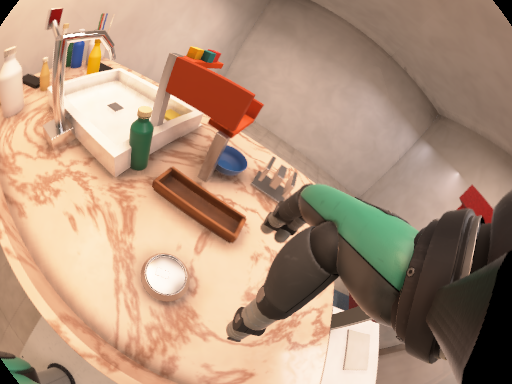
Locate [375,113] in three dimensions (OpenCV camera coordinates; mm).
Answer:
(2118, -1391, 2572)

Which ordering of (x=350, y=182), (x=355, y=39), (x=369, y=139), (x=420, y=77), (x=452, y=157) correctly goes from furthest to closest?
(x=350, y=182) > (x=369, y=139) > (x=355, y=39) > (x=420, y=77) > (x=452, y=157)

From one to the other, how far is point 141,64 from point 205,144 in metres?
1.52

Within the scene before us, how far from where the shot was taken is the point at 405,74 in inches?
76.80

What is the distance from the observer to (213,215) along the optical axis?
16.68 inches

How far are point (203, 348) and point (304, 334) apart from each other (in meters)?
0.23

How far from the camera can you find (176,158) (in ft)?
1.61

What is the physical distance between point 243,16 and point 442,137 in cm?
373.6

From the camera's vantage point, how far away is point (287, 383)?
22.5cm

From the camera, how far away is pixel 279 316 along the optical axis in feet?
0.34

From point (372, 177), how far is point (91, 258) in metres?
4.06

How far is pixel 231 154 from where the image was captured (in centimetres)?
59.5

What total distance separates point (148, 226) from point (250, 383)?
0.37 meters

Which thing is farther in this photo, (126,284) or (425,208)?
(425,208)

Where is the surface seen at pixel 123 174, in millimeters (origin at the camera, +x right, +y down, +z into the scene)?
(-321, -42, 364)

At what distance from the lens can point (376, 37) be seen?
1675 millimetres

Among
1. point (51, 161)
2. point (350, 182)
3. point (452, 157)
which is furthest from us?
point (350, 182)

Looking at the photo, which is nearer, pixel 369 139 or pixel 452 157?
pixel 452 157

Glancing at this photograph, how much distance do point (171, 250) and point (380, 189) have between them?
3.73 metres

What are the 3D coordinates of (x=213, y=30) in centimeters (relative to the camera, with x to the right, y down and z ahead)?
(-55.0, -209.1, 168.5)

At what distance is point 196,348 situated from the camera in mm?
222

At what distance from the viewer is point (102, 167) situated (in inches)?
13.34
